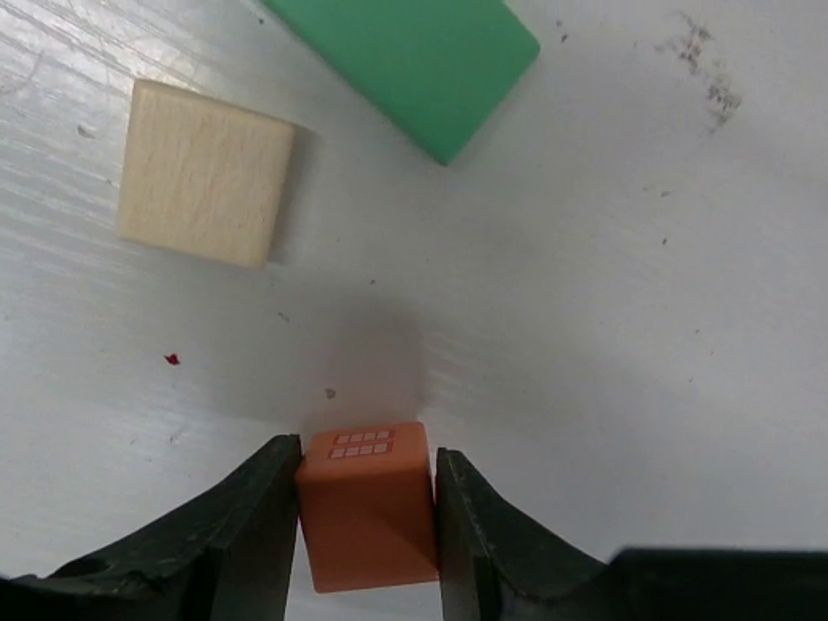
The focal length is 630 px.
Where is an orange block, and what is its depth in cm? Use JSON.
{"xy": [363, 516], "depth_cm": 13.5}
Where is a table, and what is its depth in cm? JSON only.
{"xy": [647, 319], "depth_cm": 16.5}
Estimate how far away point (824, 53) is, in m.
0.144
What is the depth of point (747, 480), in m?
0.195
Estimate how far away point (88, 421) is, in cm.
15.0
